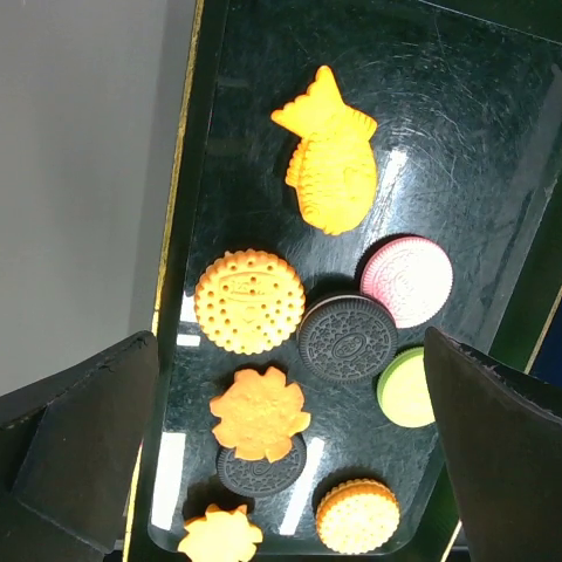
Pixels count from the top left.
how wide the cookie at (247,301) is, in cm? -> 4.7 cm.
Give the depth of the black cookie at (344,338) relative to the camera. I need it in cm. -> 20.6 cm.
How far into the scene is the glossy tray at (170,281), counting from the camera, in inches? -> 7.4 in.
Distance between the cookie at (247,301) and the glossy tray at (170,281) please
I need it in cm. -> 3.4 cm.
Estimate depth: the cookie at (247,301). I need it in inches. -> 7.8 in.
